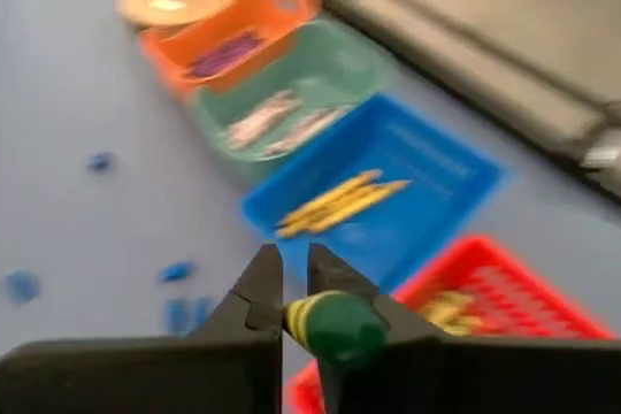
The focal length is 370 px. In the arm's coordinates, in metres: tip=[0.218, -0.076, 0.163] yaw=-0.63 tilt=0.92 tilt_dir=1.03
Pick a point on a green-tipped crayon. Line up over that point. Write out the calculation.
Green-tipped crayon: pixel (335, 324)
Spot straight below the gripper: (302, 364)
Gap right in the picture ≈ 0.007 m
Gap up in the picture ≈ -0.027 m (measured in the arm's xy plane; from this camera angle, the point appears above the landing spot)
Picture right, in the arm's axes = (cos(yaw), sin(yaw)) = (cos(-0.63), sin(-0.63)) = (0.808, -0.589)
Picture up, in the arm's axes = (-sin(yaw), cos(yaw)) = (0.589, 0.808)
Move = gap right × picture right + gap up × picture up = 0.007 × (0.808, -0.589) + (-0.027) × (0.589, 0.808) = (-0.010, -0.026) m
New position = tip + move = (0.218, -0.076) + (-0.010, -0.026) = (0.208, -0.102) m
Length of the move = √((-0.010)² + (-0.026)²) = 0.028 m
Lined up before moving (within 0.02 m)? 0.028 ≥ 0.02, so no
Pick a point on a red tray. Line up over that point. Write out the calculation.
Red tray: pixel (490, 292)
Spot straight below the gripper: (302, 364)
Gap right in the picture ≈ 0.121 m
Gap up in the picture ≈ 0.035 m
Picture right, in the arm's axes = (cos(yaw), sin(yaw)) = (cos(-0.63), sin(-0.63)) = (0.808, -0.589)
Picture up, in the arm's axes = (-sin(yaw), cos(yaw)) = (0.589, 0.808)
Move = gap right × picture right + gap up × picture up = 0.121 × (0.808, -0.589) + 0.035 × (0.589, 0.808) = (0.118, -0.043) m
New position = tip + move = (0.218, -0.076) + (0.118, -0.043) = (0.336, -0.119) m
Length of the move = √(0.118² + (-0.043)²) = 0.126 m
Lined up before moving (within 0.02 m)? 0.126 ≥ 0.02, so no
